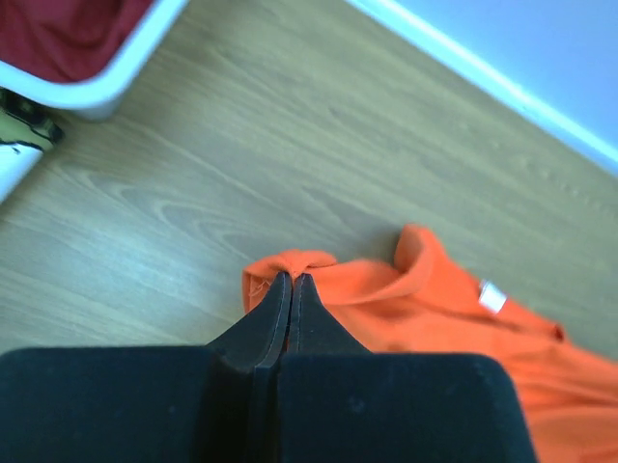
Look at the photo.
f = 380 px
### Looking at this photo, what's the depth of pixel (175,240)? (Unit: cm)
approximately 32.1 centimeters

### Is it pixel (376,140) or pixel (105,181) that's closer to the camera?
pixel (105,181)

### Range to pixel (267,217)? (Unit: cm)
approximately 35.0 centimeters

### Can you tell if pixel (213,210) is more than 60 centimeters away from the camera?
no

